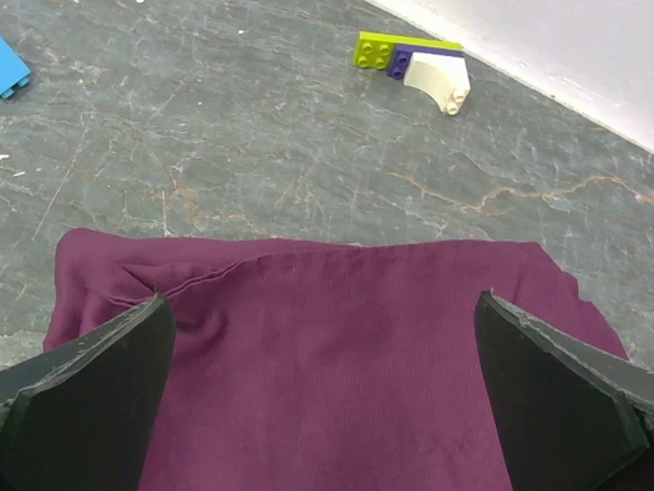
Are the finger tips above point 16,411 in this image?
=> yes
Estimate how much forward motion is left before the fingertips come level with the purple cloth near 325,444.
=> about 17 mm
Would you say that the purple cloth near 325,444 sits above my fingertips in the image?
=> no
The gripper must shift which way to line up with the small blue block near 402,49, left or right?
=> right
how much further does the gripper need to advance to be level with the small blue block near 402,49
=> about 357 mm
